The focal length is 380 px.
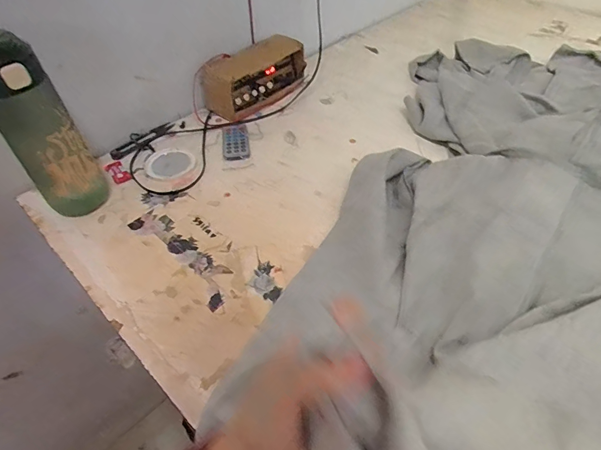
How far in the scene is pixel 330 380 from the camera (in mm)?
203

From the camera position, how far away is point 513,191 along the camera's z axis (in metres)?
0.394

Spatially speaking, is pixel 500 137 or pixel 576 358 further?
pixel 500 137

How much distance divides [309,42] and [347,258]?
54.2 cm

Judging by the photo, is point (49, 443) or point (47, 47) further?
point (49, 443)

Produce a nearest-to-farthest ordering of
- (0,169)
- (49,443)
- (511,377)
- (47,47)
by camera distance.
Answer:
(511,377) < (47,47) < (0,169) < (49,443)

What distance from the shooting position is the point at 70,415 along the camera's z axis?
77.5 cm

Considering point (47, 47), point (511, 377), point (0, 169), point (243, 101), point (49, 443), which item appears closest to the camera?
point (511, 377)

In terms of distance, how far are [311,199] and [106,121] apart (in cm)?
35.8

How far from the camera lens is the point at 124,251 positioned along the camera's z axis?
18.35 inches

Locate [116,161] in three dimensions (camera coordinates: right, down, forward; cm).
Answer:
(-27.8, -9.6, 57.9)

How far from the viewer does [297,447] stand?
0.701 feet

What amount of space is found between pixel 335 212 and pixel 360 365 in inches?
12.42

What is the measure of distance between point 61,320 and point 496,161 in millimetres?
748

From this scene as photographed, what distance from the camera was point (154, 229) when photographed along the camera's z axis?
1.617 ft

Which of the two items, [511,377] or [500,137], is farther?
[500,137]

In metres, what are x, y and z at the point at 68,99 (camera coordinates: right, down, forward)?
(-0.284, -0.154, 0.469)

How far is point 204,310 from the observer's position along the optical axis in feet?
1.342

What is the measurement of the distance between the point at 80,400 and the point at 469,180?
83.4cm

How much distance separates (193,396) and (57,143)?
1.021ft

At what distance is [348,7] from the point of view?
1.008 metres

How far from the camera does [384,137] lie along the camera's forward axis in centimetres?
62.2

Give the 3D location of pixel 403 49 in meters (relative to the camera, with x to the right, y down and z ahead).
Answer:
(0.216, -0.370, 0.811)
